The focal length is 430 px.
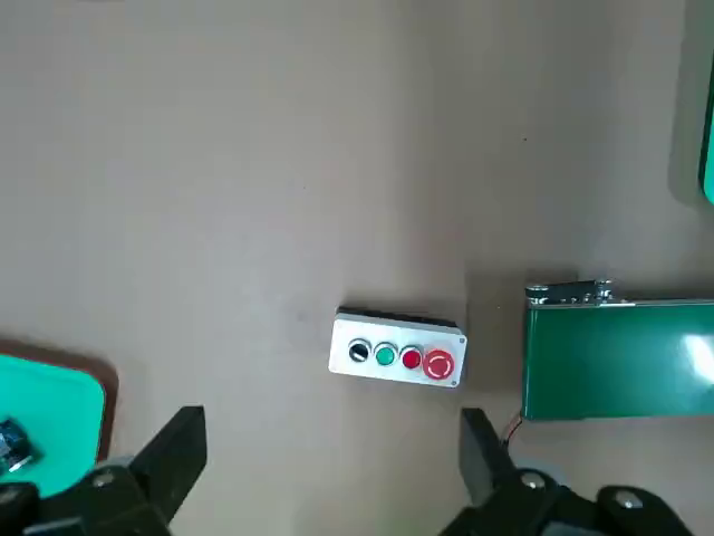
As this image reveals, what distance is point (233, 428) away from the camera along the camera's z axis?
0.638 metres

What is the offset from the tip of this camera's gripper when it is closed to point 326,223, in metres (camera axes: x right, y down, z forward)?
(-0.036, -0.119, 0.433)

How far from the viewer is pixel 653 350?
1.829 feet

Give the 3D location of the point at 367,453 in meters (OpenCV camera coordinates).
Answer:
(0.013, 0.269, 0.647)

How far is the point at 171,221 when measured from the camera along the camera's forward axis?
23.12 inches

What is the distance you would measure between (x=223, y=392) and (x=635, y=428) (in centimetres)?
61.4

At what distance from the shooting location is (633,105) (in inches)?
22.29

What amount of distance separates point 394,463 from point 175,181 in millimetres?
513

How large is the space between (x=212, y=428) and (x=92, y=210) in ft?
1.152

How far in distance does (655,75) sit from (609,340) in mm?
350

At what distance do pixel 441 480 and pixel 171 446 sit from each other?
0.626 metres

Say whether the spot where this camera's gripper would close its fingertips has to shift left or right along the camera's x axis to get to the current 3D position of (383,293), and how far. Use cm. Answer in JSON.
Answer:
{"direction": "right", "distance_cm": 4.2}

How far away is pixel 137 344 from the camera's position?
616 mm

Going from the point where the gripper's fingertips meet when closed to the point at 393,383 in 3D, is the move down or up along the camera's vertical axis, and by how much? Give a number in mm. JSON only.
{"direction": "down", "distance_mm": 108}

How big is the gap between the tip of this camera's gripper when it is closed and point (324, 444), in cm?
53.1

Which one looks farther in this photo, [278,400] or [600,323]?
[278,400]

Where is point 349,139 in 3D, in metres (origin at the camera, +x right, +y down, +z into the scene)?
(-0.012, -0.178, 0.571)

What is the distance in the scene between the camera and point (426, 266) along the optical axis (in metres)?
0.600

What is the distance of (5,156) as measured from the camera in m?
0.570

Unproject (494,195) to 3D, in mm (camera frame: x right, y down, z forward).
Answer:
(184, -106, 585)

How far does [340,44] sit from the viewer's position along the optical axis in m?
0.550

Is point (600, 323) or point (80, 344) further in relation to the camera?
point (80, 344)

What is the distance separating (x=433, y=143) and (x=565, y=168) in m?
0.181

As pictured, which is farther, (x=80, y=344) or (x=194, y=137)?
(x=80, y=344)

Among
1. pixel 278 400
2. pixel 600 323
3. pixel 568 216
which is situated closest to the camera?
pixel 600 323

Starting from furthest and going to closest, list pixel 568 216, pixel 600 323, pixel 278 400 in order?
pixel 278 400 → pixel 568 216 → pixel 600 323

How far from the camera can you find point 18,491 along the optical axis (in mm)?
93
